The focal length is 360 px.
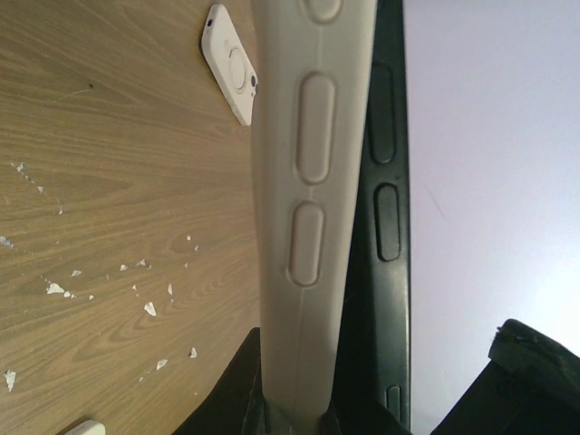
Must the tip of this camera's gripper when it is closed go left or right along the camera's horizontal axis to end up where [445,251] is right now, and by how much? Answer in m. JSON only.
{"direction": "right", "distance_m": 0.318}

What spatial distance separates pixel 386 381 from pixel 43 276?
25.3cm

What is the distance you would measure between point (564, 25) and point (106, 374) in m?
0.864

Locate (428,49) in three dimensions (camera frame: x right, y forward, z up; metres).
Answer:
(0.273, 0.690, 0.337)

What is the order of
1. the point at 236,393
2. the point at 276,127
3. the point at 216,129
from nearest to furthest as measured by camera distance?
the point at 276,127 → the point at 236,393 → the point at 216,129

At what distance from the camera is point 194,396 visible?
1.490 ft

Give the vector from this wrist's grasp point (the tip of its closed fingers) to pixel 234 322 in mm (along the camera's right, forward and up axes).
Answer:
(-86, 464, -124)

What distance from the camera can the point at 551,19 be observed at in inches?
24.76

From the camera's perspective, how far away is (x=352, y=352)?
0.061 metres

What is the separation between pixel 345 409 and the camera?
58mm

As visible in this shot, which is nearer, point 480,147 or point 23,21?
point 23,21

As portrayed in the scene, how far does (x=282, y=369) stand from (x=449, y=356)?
810 millimetres

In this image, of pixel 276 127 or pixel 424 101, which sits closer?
pixel 276 127

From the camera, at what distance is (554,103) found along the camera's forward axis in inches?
25.22

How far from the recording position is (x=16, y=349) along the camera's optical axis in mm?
224

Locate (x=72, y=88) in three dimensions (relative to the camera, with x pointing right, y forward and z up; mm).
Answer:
(-151, 245, 93)

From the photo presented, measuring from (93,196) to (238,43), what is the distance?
0.958 ft

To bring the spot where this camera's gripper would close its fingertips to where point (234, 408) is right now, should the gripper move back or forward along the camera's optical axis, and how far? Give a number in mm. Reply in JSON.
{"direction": "back", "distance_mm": 37}

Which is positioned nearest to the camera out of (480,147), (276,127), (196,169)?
(276,127)

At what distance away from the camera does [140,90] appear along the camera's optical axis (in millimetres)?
309

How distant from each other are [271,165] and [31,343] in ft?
0.888

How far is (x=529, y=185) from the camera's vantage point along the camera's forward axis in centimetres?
66.5

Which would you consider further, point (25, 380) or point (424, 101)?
point (424, 101)

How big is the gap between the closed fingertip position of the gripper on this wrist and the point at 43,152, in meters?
0.224

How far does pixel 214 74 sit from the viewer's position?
0.425 meters

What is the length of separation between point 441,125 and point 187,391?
0.640m

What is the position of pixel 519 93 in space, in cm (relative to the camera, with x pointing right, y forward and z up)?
(43.0, 65.4, 23.7)
